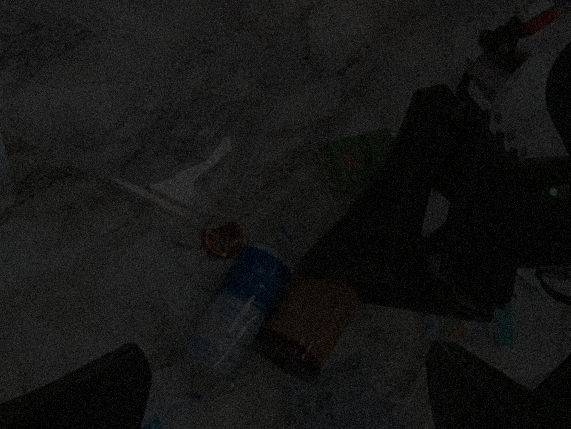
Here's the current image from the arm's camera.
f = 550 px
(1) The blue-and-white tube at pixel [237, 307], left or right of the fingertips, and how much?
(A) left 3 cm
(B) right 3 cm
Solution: A
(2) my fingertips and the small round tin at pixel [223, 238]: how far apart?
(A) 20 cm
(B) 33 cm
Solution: A
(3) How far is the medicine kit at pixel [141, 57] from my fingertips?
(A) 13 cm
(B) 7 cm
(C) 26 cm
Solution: C
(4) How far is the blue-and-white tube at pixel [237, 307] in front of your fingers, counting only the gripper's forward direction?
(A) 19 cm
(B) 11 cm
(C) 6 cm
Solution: B
